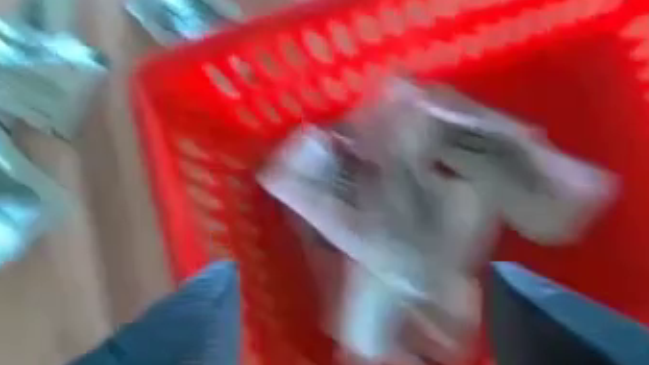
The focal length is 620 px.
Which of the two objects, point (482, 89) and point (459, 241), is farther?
point (482, 89)

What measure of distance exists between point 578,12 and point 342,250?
98 millimetres

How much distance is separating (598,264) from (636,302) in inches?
0.58

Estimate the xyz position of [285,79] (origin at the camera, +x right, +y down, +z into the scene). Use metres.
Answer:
(-0.011, -0.029, 0.178)

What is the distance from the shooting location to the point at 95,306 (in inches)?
8.03

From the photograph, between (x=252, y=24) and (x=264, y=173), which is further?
(x=264, y=173)

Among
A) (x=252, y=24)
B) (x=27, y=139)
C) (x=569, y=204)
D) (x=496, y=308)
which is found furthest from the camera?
(x=27, y=139)

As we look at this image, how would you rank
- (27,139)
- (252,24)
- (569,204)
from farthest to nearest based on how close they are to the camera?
(27,139) > (569,204) > (252,24)

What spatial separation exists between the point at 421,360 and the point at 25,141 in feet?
0.50

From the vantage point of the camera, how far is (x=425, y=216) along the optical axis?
0.18 m

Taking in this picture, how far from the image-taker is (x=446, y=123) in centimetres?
18.5

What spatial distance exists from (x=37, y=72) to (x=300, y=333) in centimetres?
12.7

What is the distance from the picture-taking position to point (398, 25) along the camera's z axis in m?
0.17

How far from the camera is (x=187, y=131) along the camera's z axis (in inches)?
6.65

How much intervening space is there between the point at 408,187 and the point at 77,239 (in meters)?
0.11

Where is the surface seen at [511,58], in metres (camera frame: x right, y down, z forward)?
(0.059, -0.039, 0.196)

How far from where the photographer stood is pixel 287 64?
0.17 m

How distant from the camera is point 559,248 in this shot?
18.7 cm

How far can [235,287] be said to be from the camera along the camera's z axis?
0.319 feet

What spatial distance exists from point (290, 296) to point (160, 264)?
46 mm

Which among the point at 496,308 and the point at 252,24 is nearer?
the point at 496,308

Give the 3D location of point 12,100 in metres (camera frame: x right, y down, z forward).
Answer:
(-0.110, -0.029, 0.215)

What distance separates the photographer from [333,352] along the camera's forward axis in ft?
0.62
